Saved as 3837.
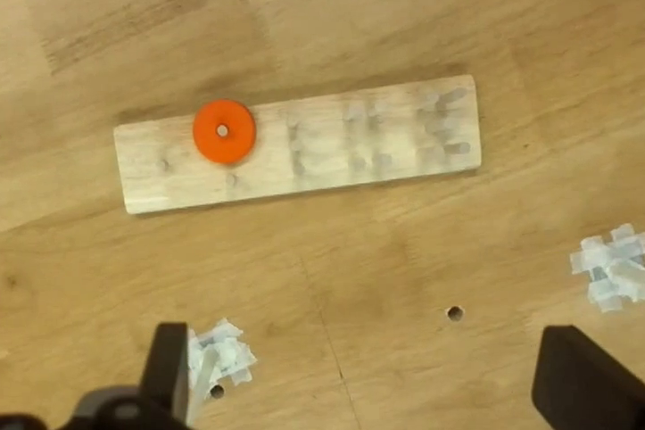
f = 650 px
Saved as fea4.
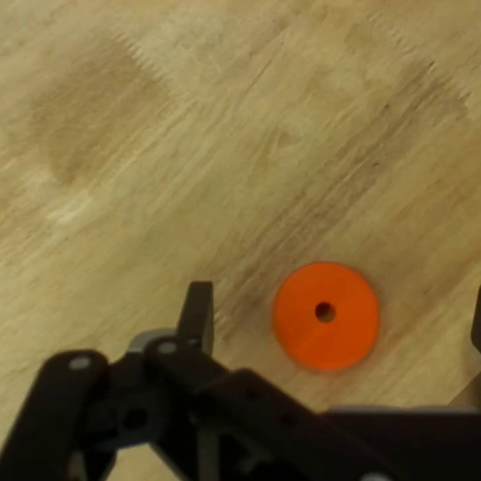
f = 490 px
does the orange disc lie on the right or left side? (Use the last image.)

Right

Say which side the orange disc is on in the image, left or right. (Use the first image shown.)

Left

